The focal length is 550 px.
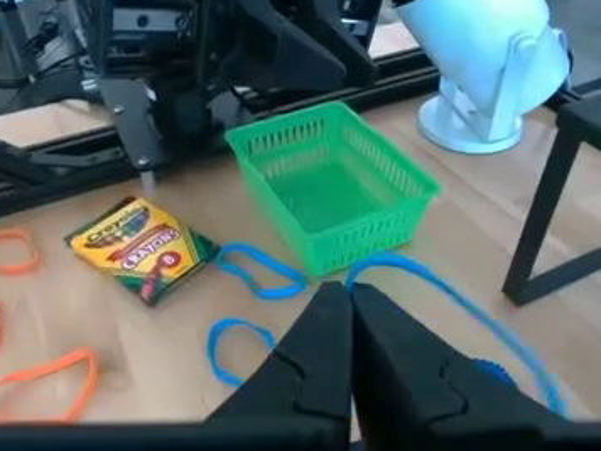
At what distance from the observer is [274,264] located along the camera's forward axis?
41.8cm

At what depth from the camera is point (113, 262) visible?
0.412 m

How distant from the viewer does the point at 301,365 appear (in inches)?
2.77

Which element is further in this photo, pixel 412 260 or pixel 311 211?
pixel 311 211

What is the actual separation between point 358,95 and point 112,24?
0.367 metres

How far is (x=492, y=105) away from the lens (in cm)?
48.9

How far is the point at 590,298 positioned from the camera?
0.385m

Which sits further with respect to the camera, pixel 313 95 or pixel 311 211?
pixel 313 95

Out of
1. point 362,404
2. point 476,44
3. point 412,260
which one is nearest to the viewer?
point 362,404

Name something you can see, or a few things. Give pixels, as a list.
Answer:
- blue rubber band (439, 289)

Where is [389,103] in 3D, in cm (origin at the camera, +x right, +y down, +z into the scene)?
(9.7, -13.4, 60.0)

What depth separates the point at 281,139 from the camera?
484 millimetres

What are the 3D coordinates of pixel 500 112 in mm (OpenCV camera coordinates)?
(181, -102, 492)

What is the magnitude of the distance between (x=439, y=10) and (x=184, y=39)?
0.249m

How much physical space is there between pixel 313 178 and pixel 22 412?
28.5 cm

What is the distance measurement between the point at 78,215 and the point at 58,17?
8.436 feet

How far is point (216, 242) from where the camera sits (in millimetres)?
439

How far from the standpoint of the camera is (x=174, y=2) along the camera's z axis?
0.866ft
